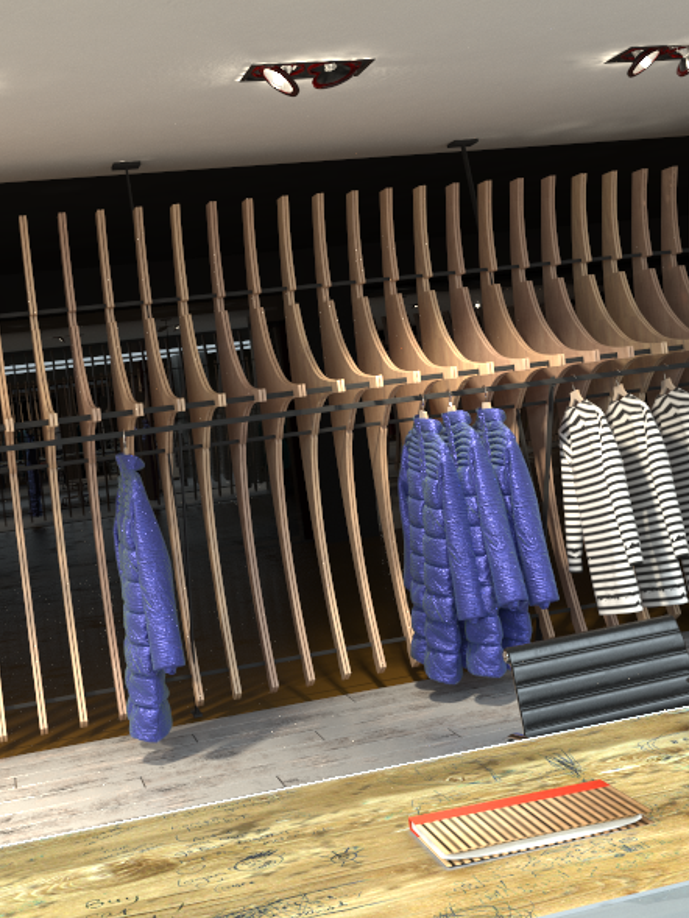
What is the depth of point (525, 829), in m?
2.326
